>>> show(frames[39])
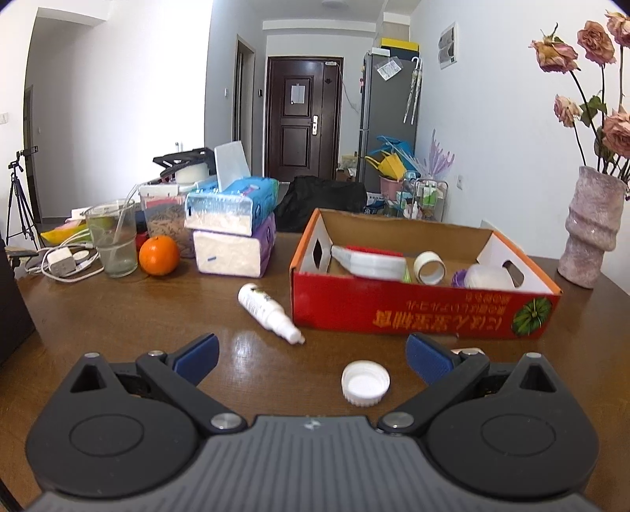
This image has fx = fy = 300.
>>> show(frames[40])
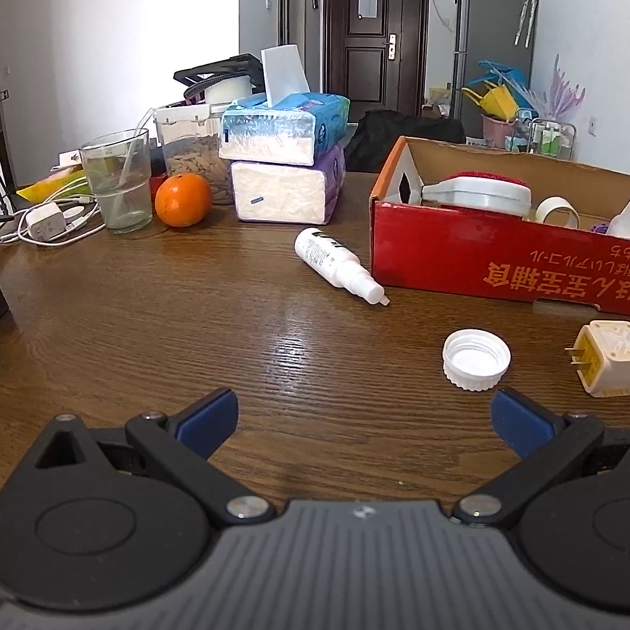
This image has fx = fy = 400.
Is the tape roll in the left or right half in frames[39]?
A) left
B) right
B
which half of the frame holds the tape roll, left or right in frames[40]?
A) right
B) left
A
